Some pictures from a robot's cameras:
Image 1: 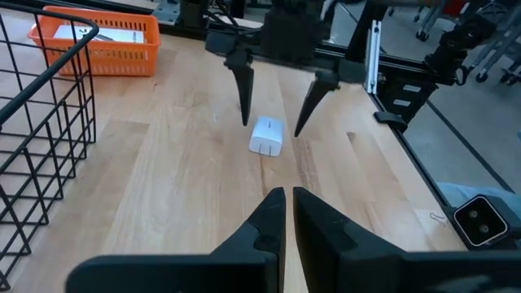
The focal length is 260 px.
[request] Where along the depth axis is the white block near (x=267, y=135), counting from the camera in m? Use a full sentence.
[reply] The distance between the lens and the white block near (x=267, y=135) is 0.321 meters.
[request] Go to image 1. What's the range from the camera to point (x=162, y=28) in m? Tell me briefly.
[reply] Along the camera's viewing axis, point (x=162, y=28) is 0.525 meters out.
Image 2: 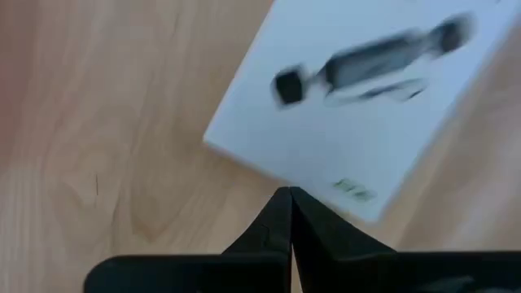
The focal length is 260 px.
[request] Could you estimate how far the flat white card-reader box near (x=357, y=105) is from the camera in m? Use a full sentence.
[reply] The camera is separated from the flat white card-reader box near (x=357, y=105) by 0.103 meters.
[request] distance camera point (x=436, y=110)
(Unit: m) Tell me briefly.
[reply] Measured from the camera, point (x=436, y=110) is 0.106 meters away.
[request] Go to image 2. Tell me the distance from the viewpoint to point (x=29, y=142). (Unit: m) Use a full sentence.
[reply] Relative to the camera, point (x=29, y=142) sits at a depth of 0.113 meters.
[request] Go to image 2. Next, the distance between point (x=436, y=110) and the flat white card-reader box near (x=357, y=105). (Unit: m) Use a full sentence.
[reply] Going straight from point (x=436, y=110) to the flat white card-reader box near (x=357, y=105) covers 0.034 meters.
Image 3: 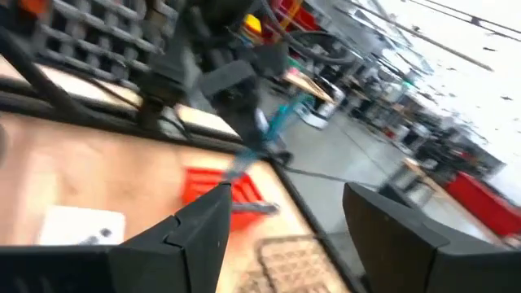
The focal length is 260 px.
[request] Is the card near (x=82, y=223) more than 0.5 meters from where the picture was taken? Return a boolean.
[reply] false
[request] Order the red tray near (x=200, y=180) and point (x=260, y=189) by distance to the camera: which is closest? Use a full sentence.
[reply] The nearer to the camera, of the red tray near (x=200, y=180) and point (x=260, y=189), is the red tray near (x=200, y=180).
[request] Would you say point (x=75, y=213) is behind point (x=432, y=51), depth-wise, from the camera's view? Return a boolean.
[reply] false
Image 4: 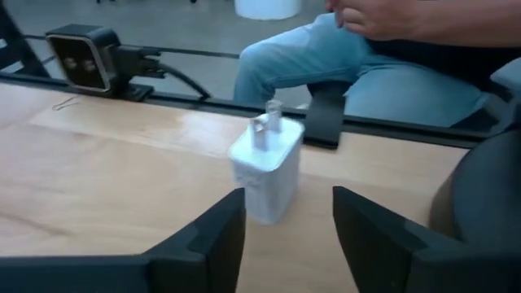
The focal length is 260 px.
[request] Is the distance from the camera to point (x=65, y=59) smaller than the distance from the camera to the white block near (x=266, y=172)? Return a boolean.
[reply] false
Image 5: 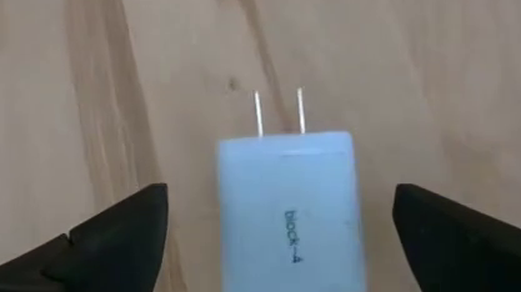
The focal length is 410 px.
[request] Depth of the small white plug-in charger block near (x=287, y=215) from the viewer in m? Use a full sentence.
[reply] The camera sees the small white plug-in charger block near (x=287, y=215) at a depth of 0.106 meters.
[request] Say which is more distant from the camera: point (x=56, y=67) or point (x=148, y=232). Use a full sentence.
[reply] Between point (x=56, y=67) and point (x=148, y=232), the object deeper in the scene is point (x=56, y=67).
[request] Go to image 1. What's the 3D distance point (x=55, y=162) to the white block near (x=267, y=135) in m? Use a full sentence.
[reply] In the real scene, point (x=55, y=162) and the white block near (x=267, y=135) are separated by 0.206 meters, point to point.
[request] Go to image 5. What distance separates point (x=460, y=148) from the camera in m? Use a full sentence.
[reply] Relative to the camera, point (x=460, y=148) sits at a depth of 0.135 meters.
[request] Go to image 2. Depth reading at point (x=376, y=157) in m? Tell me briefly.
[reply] The camera sees point (x=376, y=157) at a depth of 0.109 meters.
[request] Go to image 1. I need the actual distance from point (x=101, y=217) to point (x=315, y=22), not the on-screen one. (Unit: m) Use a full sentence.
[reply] The segment joining point (x=101, y=217) and point (x=315, y=22) has a length of 0.270 meters.
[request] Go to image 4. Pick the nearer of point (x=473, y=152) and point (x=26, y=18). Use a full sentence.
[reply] The nearer to the camera, of point (x=473, y=152) and point (x=26, y=18), is point (x=473, y=152).
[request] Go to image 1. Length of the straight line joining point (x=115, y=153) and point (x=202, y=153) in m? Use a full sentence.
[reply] In the real scene, point (x=115, y=153) and point (x=202, y=153) are separated by 0.094 meters, point to point.
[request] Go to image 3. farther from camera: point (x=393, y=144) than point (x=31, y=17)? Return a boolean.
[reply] true
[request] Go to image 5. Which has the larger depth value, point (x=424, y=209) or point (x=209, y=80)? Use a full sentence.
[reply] Of point (x=424, y=209) and point (x=209, y=80), the one sitting further away is point (x=209, y=80).
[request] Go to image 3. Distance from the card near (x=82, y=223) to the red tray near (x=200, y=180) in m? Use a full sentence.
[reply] A straight line from the red tray near (x=200, y=180) to the card near (x=82, y=223) would be 0.202 meters long.
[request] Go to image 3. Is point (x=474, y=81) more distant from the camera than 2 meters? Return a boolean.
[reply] true
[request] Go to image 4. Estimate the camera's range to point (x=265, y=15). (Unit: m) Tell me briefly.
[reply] From the lens, point (x=265, y=15) is about 2.259 meters away.
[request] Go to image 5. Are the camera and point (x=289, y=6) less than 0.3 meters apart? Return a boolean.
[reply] true
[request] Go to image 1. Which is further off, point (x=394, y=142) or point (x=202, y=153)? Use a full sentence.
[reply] Of point (x=394, y=142) and point (x=202, y=153), the camera is farther from point (x=394, y=142).
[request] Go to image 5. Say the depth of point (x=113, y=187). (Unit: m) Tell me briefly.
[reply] The z-distance from the camera to point (x=113, y=187) is 0.138 meters.
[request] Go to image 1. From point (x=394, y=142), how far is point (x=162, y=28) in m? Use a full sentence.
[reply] The direct distance between point (x=394, y=142) and point (x=162, y=28) works out to 0.483 meters.
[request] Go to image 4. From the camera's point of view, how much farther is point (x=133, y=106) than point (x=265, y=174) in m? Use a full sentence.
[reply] The camera's distance to point (x=133, y=106) is greater than its distance to point (x=265, y=174) by 0.105 meters.
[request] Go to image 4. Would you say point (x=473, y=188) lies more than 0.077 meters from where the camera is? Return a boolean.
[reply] true
